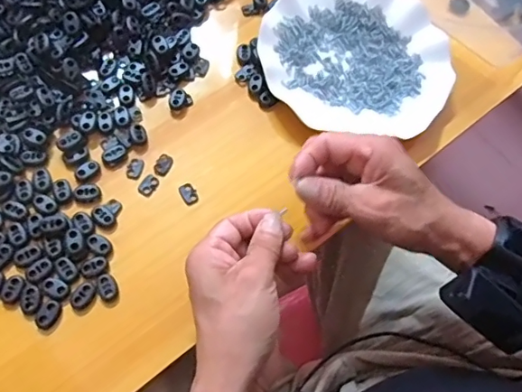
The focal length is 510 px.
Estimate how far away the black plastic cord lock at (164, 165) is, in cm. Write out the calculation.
Edge pixels: (168, 155), (158, 175)
Real span ≈ 1.9 cm
Span in the image = √((168 - 158)² + (175 - 155)²) = 22 px
Distance from the camera = focal length · real span / span in the image = 510 · 1.9 / 22 = 44.0 cm
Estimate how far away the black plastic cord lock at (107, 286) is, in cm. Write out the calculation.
Edge pixels: (107, 273), (107, 302)
Real span ≈ 2.2 cm
Span in the image = 302 - 273 = 29 px
Distance from the camera = focal length · real span / span in the image = 510 · 2.2 / 29 = 38.7 cm
